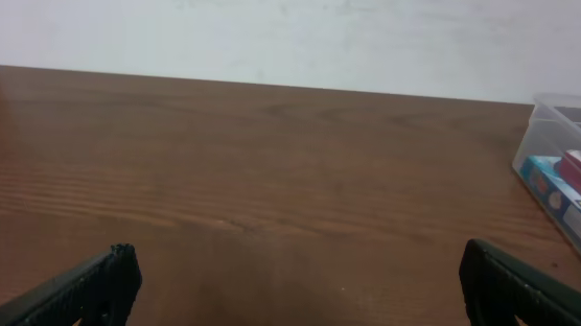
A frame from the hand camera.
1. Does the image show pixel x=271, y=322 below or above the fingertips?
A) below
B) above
A) below
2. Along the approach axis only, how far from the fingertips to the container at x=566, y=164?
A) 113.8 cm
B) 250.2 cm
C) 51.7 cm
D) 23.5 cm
D) 23.5 cm
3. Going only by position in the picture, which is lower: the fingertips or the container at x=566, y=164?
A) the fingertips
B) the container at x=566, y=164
A) the fingertips
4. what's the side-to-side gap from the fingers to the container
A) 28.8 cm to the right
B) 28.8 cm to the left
A) 28.8 cm to the right
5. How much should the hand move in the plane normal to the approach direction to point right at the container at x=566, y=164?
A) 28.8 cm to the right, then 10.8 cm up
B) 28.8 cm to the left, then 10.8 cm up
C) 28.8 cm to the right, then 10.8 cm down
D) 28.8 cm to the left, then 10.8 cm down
C) 28.8 cm to the right, then 10.8 cm down
